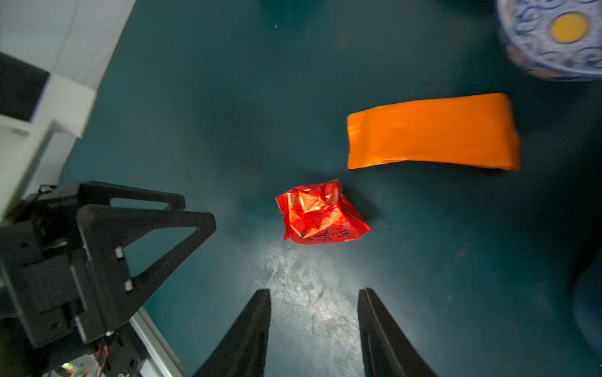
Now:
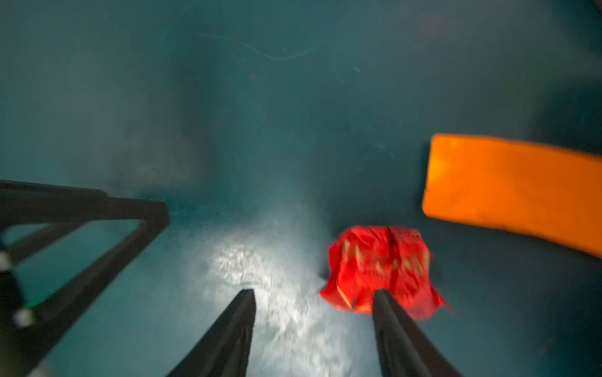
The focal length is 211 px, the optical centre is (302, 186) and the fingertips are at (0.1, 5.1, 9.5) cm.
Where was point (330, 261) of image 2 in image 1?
[281, 208]
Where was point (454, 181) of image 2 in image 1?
[363, 141]
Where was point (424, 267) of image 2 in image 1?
[335, 199]
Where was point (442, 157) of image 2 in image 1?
[354, 128]
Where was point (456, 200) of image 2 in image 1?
[365, 153]
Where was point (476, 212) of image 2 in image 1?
[377, 158]
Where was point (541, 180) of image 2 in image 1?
[416, 124]
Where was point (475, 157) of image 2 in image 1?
[373, 121]
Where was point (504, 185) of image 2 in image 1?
[392, 134]
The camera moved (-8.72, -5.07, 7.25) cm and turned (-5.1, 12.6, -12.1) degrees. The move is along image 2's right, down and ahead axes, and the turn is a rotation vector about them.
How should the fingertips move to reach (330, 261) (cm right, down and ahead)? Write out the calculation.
In image 1: (281, 208)
Lens distortion: small
Without the rotation = (281, 208) rotated by (5.1, -12.6, 12.1) degrees = (230, 180)
Shift in x = 230 - 330 = -100 px
Pixels from centre = 230 - 302 = -72 px
Depth = (focal length × move right - pixels from centre × move ahead) / shift = (211 × (-8.72) - (-72) × 7.25) / (-100) = (-1839.92 - (-522)) / (-100) = -1317.92 / (-100) = 13.2 cm
Right of the camera ≈ 1.7 cm
Down from the camera ≈ 4.4 cm
Offset = (right, down, depth) - fingertips = (1.7, 4.4, 13.2) - (0.1, 5.1, 9.5) = (1.6, -0.7, 3.7) cm
Between the fingers? no
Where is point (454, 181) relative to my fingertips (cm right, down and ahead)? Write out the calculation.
In image 1: (363, 141)
Lens distortion: small
Without the rotation = (363, 141) rotated by (5.1, -12.6, 12.1) degrees = (326, 132)
Shift in x = 326 - 454 = -128 px
Pixels from centre = 326 - 302 = 24 px
Depth = (focal length × move right - pixels from centre × move ahead) / shift = (211 × (-8.72) - 24 × 7.25) / (-128) = (-1839.92 - 174) / (-128) = -2013.92 / (-128) = 15.7 cm
Right of the camera = (x - centre x) × depth / focal length = (454 - 302) × 15.7 / 211 = 11.3 cm
Down from the camera = (y - centre y) × depth / focal length = (181 - 186) × 15.7 / 211 = -0.4 cm
Offset = (right, down, depth) - fingertips = (11.3, -0.4, 15.7) - (0.1, 5.1, 9.5) = (11.2, -5.5, 6.2) cm
Between the fingers? no
